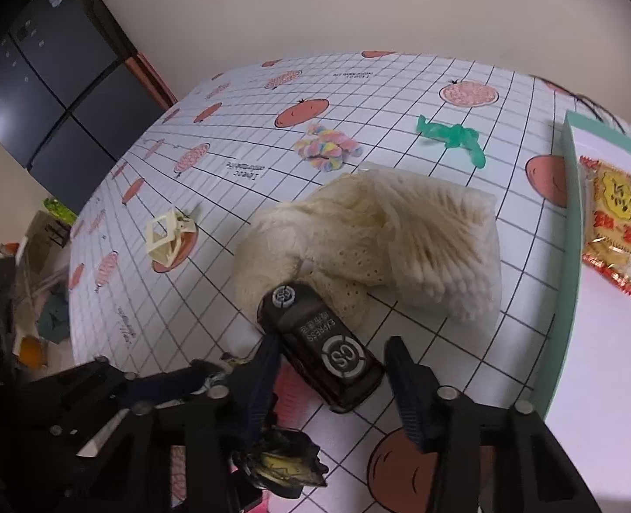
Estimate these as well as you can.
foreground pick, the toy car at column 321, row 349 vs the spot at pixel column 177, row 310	the toy car at column 321, row 349
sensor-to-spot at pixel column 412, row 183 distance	137mm
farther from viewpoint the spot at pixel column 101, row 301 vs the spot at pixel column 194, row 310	the spot at pixel column 101, row 301
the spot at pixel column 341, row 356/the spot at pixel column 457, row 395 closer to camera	the spot at pixel column 457, row 395
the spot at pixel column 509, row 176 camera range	155mm
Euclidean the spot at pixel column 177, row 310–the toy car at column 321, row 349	158mm
